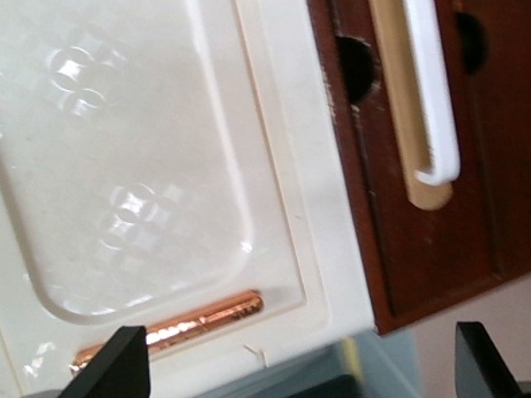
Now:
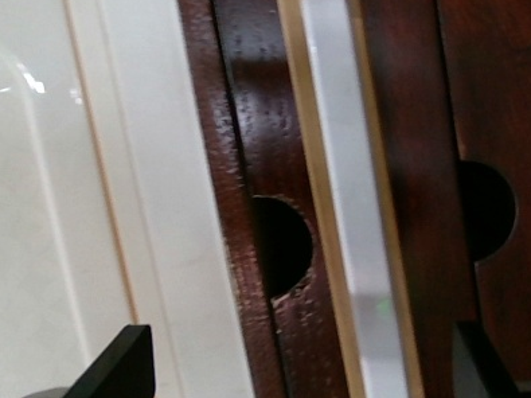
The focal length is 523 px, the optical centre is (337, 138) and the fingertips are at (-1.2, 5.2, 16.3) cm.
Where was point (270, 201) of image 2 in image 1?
[348, 39]
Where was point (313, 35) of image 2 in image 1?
out of view
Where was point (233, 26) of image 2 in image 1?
out of view
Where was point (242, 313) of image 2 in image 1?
[334, 118]
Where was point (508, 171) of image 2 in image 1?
[484, 19]
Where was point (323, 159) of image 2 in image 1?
out of view
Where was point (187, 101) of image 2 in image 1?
out of view
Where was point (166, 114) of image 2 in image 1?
out of view
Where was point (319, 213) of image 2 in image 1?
[383, 44]
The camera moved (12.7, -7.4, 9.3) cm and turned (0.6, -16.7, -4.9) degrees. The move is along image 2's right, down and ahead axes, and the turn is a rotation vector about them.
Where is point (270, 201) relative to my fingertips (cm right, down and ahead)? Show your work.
In image 1: (348, 39)
Lens distortion: small
Corrected for the turn = (348, 39) rotated by (-0.6, 16.7, 4.9) degrees = (514, 48)
Shift in x = 514 - 270 = 244 px
Pixels from centre = 514 - 337 = 177 px
Depth = (focal length * move right - pixels from centre * move ahead) / shift = (523 * 12.7 - 177 * 9.3) / 244 = (6642.1 - 1646.1) / 244 = 4996 / 244 = 20.5 cm
Right of the camera = (x - centre x) * depth / focal length = (270 - 337) * 20.5 / 523 = -2.6 cm
Down from the camera = (y - centre y) * depth / focal length = (201 - 138) * 20.5 / 523 = 2.5 cm
From the fingertips = (right, down, depth) - fingertips = (-2.6, 2.5, 20.5) - (-1.2, 5.2, 16.3) = (-1.4, -2.7, 4.2) cm
Between the fingers? no
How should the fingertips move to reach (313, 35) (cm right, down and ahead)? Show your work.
In image 1: out of view, so can't triangulate
Depth ≈ 16.3 cm
Right of the camera = (x - centre x) * depth / focal length = (313 - 337) * 16.3 / 523 = -0.7 cm
Down from the camera = (y - centre y) * depth / focal length = (35 - 138) * 16.3 / 523 = -3.2 cm
From the fingertips = (right, down, depth) - fingertips = (-0.7, -3.2, 16.3) - (-1.2, 5.2, 16.3) = (0.5, -8.4, 0.0) cm
Between the fingers? no
